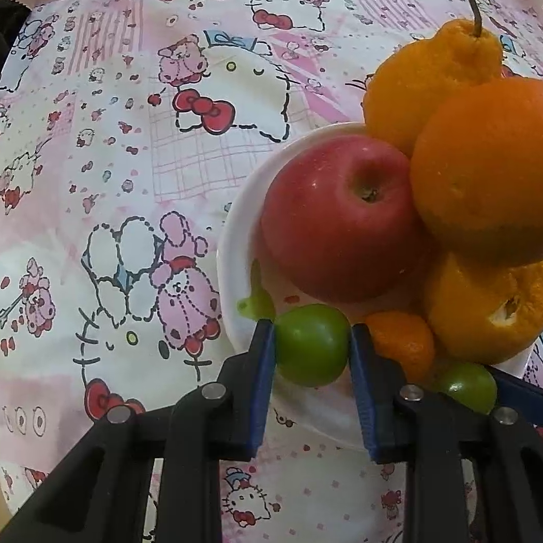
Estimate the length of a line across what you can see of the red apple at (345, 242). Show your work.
Actual size ≈ 7.3 cm
Endpoints: (321, 143), (359, 300)
Size in the image = √((359 − 321)² + (300 − 143)²) = 162 px
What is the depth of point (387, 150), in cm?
13.5
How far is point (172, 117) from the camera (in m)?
0.202
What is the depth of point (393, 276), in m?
0.139
